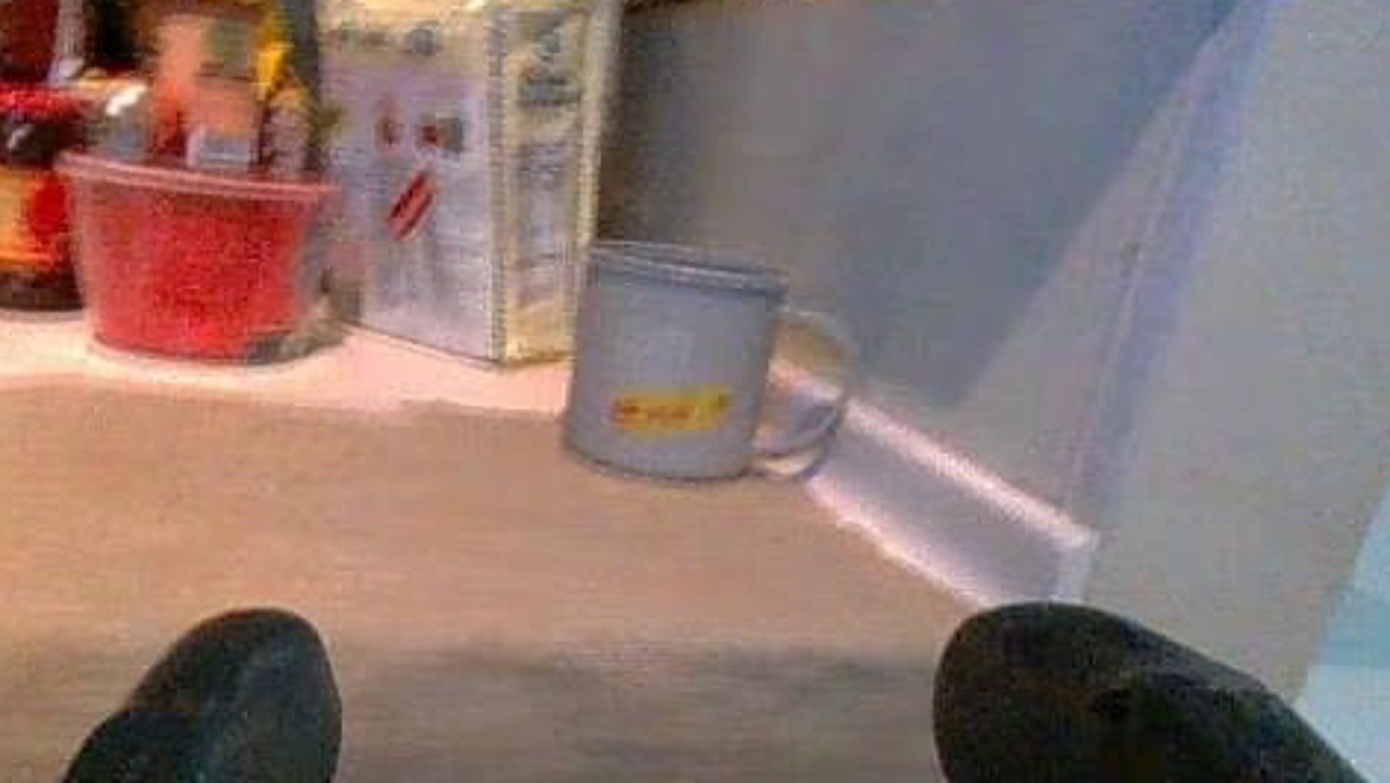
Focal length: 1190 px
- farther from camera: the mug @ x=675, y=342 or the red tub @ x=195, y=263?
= red tub
